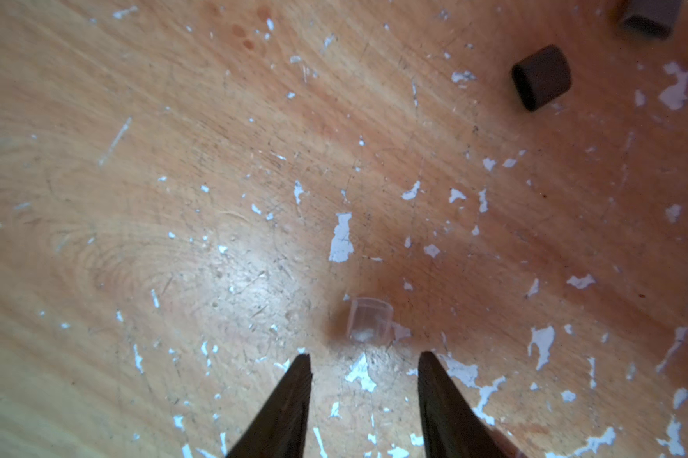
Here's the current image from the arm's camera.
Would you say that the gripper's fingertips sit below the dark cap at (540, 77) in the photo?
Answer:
yes
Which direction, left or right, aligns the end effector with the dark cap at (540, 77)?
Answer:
right
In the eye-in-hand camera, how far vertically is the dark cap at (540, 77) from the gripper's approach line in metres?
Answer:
up: 0.088
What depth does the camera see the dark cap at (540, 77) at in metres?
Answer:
0.093
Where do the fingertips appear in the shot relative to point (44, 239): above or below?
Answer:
below
